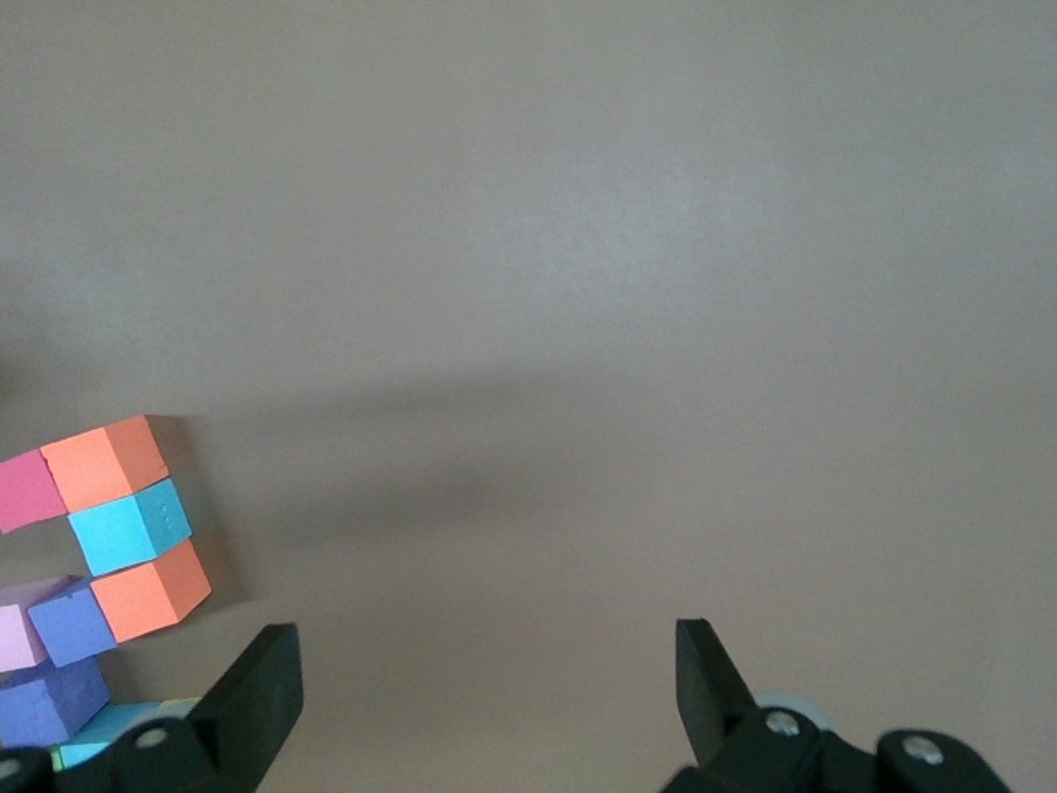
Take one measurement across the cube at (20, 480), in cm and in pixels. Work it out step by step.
Actual size ≈ 5.6 cm
Edges: (13, 458), (34, 521)
Size in the image = √((34 - 13)² + (521 - 458)²) = 66 px
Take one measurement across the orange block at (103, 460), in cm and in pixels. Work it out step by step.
Actual size ≈ 6.1 cm
Edges: (93, 429), (116, 498)
Size in the image = √((116 - 93)² + (498 - 429)²) = 73 px
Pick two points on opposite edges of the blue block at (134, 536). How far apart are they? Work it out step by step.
Actual size ≈ 5.7 cm
Edges: (120, 499), (143, 561)
Size in the image = √((143 - 120)² + (561 - 499)²) = 66 px
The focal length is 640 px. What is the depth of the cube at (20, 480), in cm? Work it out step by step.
Distance from the camera = focal length · actual size / size in the image = 640 · 5.6 / 66 = 54.3 cm
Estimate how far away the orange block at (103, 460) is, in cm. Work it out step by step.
Distance from the camera = focal length · actual size / size in the image = 640 · 6.1 / 73 = 53.5 cm
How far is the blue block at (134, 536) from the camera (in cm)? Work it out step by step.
Distance from the camera = focal length · actual size / size in the image = 640 · 5.7 / 66 = 55.3 cm
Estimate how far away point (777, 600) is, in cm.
61.8
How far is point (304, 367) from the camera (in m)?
0.583
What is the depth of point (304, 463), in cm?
59.6
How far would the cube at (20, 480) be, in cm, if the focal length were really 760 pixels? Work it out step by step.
Distance from the camera = focal length · actual size / size in the image = 760 · 5.6 / 66 = 64.5 cm
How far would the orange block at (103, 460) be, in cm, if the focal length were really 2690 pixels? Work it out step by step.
Distance from the camera = focal length · actual size / size in the image = 2690 · 6.1 / 73 = 224.8 cm
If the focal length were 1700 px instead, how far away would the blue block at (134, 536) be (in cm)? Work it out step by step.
Distance from the camera = focal length · actual size / size in the image = 1700 · 5.7 / 66 = 146.8 cm
